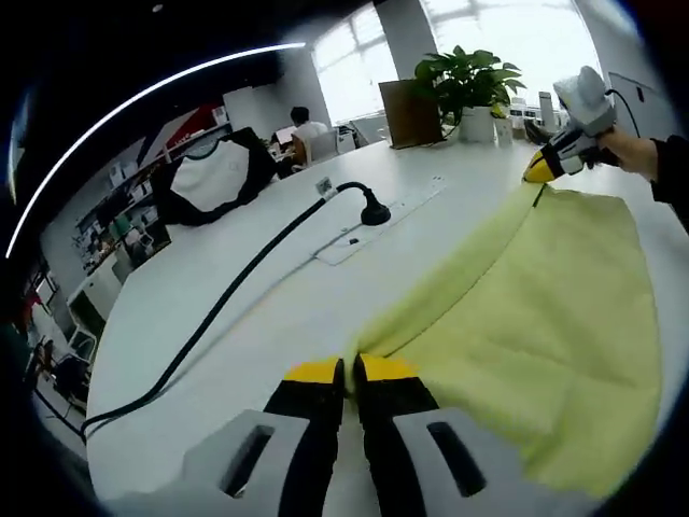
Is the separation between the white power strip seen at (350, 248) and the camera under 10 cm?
No
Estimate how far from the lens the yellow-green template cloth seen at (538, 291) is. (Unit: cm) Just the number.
11.3
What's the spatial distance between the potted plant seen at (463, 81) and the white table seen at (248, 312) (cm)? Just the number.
82.8
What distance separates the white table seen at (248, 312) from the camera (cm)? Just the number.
19.2
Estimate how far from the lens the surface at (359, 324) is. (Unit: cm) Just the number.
15.3
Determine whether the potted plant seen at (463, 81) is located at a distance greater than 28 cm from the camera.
Yes
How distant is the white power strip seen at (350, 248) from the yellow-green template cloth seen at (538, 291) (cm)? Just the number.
18.3
